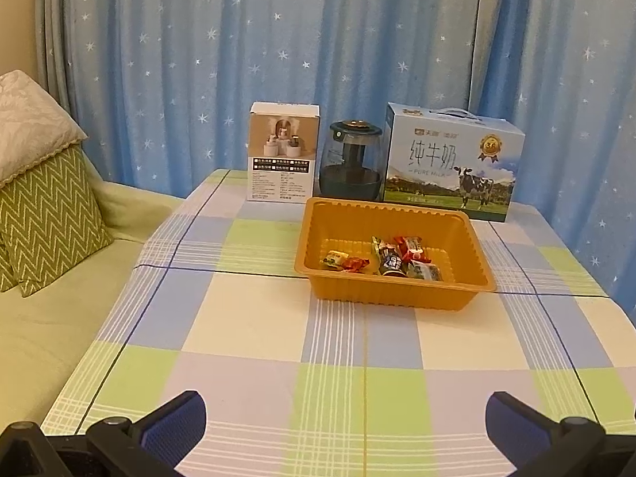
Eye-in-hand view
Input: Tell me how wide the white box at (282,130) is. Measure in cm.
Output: 13.4
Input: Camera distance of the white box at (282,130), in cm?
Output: 77.3
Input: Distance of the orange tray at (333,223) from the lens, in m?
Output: 0.718
